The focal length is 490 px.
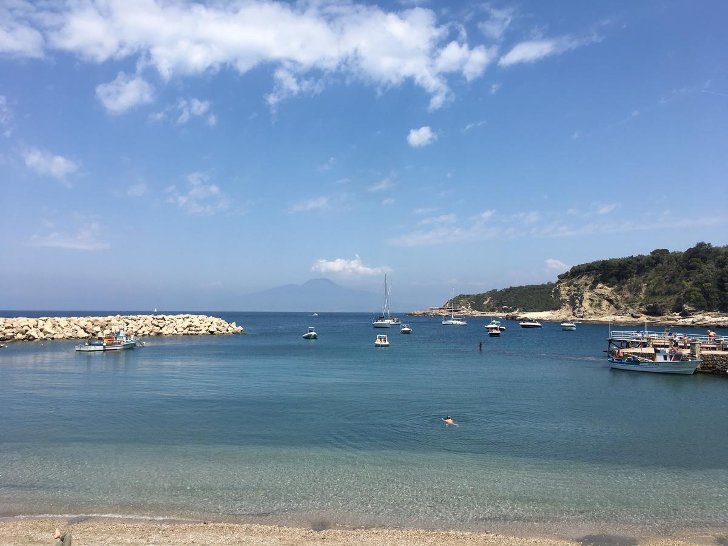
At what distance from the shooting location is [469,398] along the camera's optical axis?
29.0 metres

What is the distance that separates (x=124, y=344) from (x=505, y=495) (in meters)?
55.7

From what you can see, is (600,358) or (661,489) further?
(600,358)

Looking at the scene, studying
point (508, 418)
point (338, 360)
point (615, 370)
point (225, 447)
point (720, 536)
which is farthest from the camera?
point (338, 360)

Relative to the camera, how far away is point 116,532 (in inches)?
448

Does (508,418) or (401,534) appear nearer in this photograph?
(401,534)

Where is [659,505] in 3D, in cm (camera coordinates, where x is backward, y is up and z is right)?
(-1339, -638, 811)

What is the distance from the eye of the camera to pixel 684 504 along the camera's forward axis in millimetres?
13484

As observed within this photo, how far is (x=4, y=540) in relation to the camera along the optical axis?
11.0m

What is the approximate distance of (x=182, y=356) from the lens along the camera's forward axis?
5328 cm

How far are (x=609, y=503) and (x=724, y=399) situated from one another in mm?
22262

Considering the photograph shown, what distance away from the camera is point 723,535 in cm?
1159

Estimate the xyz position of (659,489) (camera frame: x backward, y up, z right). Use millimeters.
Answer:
(-14539, -6458, 8788)

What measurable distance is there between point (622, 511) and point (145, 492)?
13.2 m

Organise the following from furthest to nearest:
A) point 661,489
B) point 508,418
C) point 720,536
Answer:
1. point 508,418
2. point 661,489
3. point 720,536

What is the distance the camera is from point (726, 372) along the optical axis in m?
39.5

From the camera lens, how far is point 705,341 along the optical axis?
48.7m

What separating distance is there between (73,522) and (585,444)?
17.5 meters

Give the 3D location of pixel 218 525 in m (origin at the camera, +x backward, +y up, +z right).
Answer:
(-11.97, -6.18, -3.58)

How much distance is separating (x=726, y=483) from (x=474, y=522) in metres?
8.74

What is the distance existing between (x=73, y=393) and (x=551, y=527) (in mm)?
29044

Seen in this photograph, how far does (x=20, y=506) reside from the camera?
13.1 metres

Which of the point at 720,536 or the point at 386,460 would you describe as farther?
the point at 386,460
